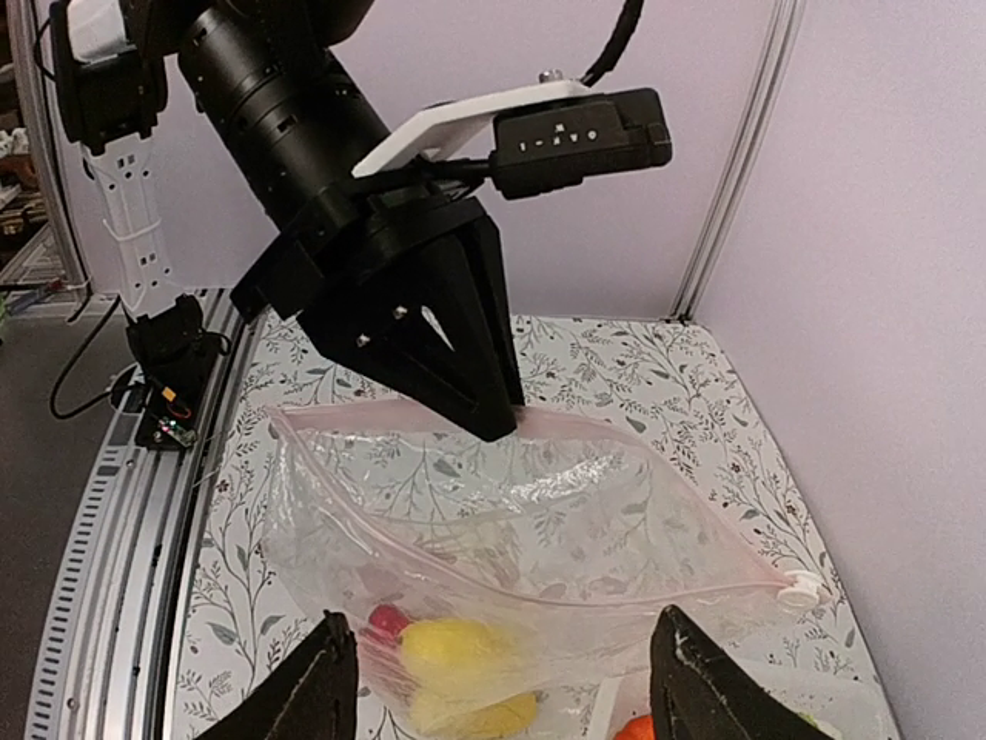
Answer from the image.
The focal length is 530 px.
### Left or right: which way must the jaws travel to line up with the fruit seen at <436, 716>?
left

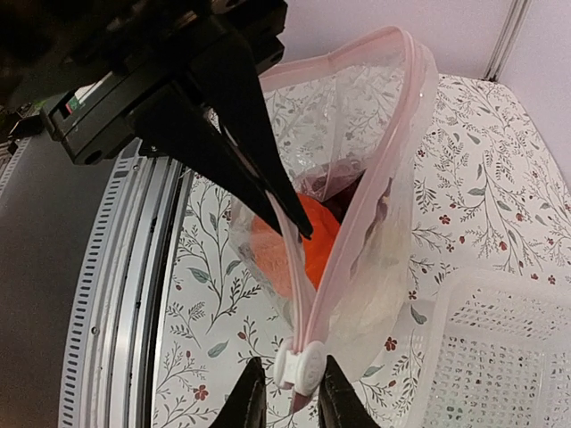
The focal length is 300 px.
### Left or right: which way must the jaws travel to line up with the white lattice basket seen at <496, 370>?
right

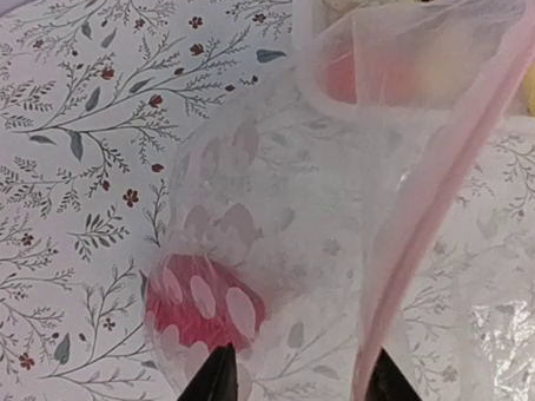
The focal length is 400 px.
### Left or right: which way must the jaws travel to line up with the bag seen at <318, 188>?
right

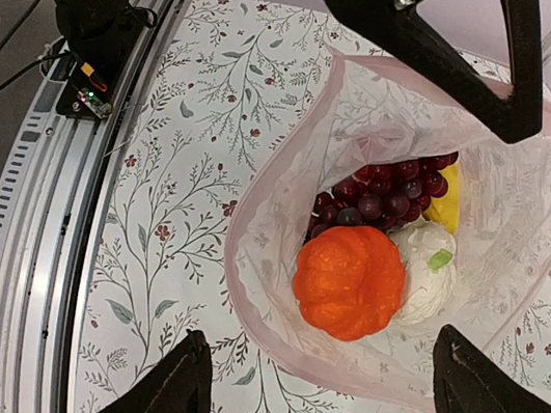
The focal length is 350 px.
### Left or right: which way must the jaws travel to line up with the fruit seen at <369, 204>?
right

